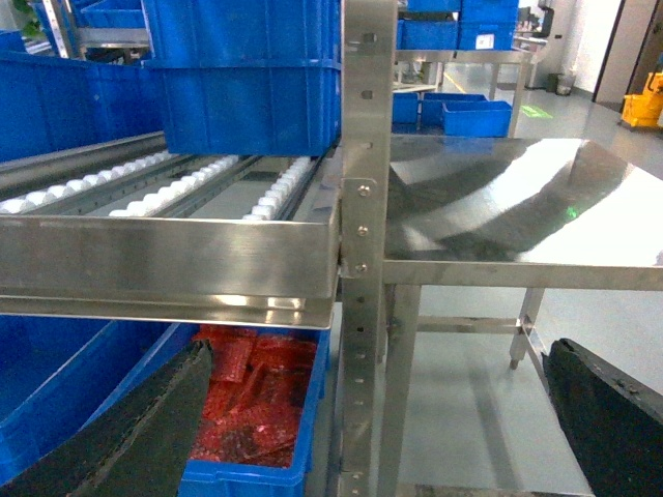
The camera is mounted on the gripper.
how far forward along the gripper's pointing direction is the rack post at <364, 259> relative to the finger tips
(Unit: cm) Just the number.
35
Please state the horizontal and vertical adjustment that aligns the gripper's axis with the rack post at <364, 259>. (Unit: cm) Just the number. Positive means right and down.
2, 18
